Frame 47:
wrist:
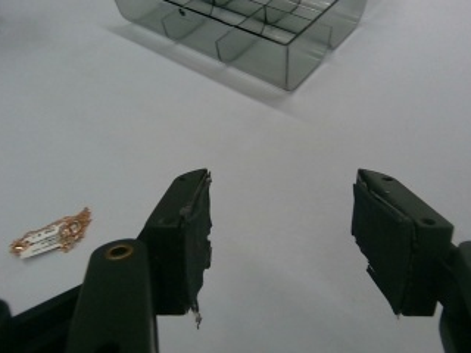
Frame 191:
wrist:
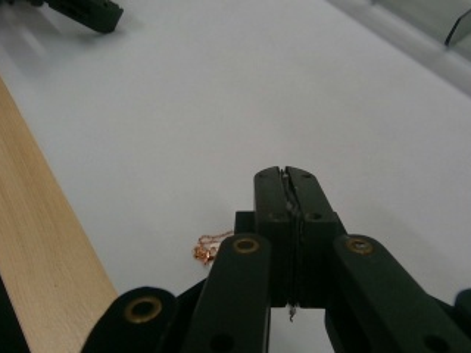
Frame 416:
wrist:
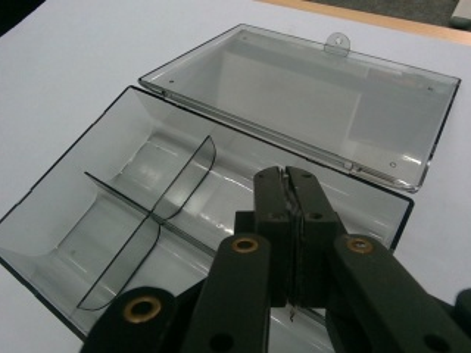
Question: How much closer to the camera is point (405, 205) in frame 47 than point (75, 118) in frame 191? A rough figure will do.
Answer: 13 centimeters.

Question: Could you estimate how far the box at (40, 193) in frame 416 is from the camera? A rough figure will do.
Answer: Roughly 19 centimeters.

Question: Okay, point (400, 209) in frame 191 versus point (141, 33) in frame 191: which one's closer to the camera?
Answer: Point (400, 209) in frame 191.

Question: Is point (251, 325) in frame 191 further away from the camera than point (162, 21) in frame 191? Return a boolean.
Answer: False

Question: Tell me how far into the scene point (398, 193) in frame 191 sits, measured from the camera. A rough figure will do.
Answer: Roughly 15 centimeters.

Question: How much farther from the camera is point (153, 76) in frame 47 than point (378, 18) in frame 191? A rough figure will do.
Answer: 6 centimeters.

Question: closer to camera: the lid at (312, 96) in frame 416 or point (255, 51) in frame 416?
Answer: The lid at (312, 96) in frame 416.

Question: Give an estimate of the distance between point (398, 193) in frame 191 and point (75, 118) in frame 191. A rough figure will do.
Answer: Roughly 19 centimeters.

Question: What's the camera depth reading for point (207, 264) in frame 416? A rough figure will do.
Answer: Roughly 18 centimeters.

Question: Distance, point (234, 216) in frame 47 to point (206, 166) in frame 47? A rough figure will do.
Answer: Roughly 4 centimeters.

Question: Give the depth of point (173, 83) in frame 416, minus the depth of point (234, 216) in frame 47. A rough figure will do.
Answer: 3 centimeters.

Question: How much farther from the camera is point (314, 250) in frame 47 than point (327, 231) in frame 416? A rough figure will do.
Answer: 9 centimeters.

